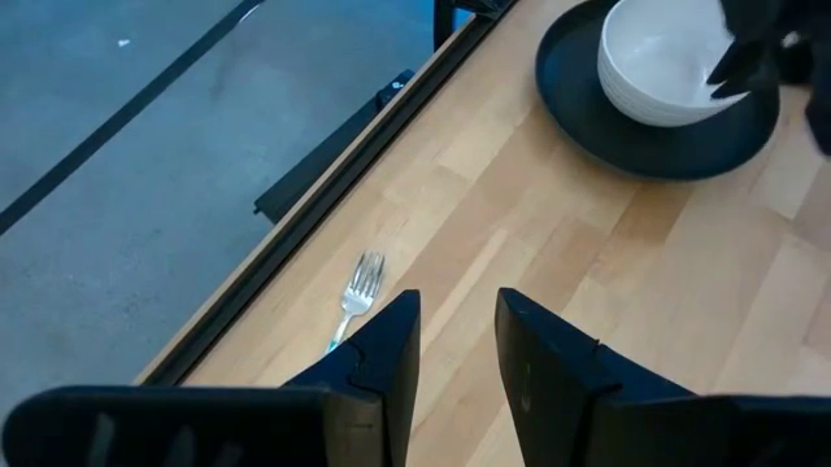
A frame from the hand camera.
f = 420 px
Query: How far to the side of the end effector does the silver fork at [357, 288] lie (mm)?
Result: left 69
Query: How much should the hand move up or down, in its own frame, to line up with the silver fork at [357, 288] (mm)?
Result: down 125
